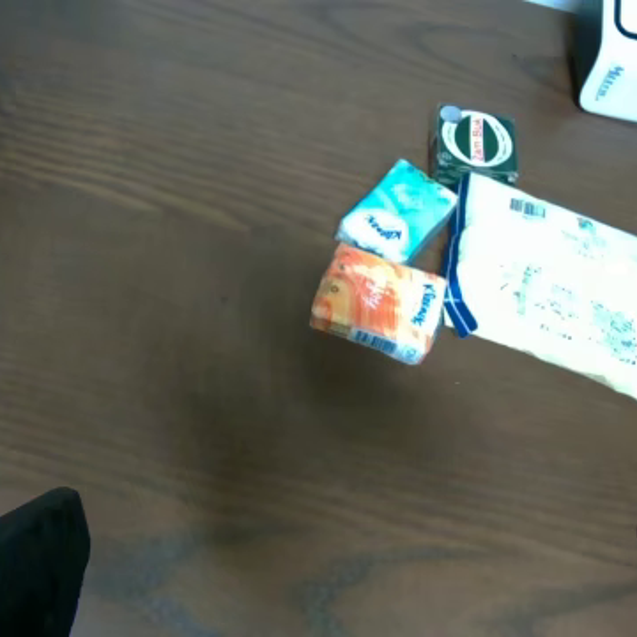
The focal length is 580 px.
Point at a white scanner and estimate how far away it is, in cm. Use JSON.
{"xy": [636, 34], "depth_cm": 46.5}
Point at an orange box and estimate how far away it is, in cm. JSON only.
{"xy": [377, 303], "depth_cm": 34.5}
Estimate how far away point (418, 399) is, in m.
0.35
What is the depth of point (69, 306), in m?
0.34
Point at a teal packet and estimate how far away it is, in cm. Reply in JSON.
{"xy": [393, 222], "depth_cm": 37.1}
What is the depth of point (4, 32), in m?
0.42
